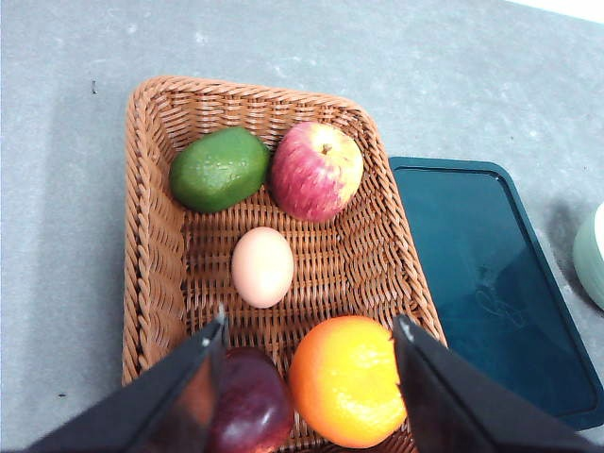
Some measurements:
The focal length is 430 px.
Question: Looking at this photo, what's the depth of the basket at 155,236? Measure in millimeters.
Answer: 272 mm.

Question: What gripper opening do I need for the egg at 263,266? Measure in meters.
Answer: 0.044 m.

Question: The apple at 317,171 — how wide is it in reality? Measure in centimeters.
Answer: 6.8 cm.

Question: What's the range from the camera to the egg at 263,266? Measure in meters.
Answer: 0.292 m.

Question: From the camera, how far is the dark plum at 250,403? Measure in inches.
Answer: 8.9 in.

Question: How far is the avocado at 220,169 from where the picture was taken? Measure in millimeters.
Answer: 301 mm.

